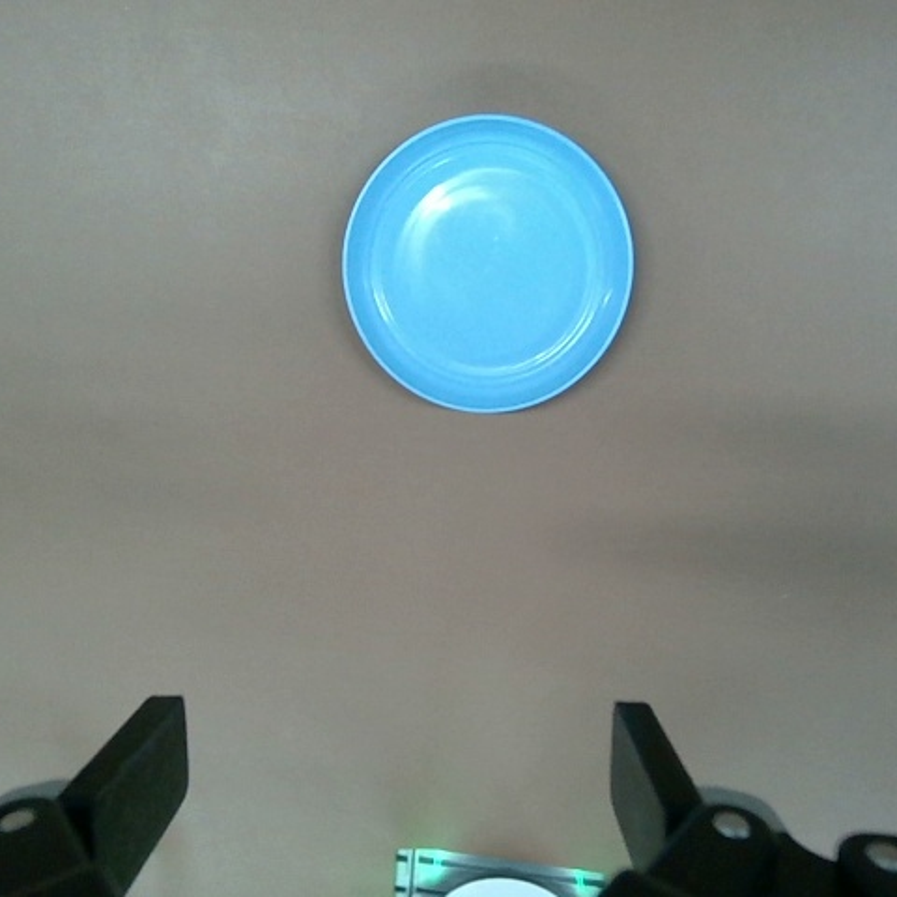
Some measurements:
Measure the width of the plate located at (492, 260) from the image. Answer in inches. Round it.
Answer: About 8 inches, judging by the image.
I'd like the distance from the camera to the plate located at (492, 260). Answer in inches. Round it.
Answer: It's about 20 inches away.
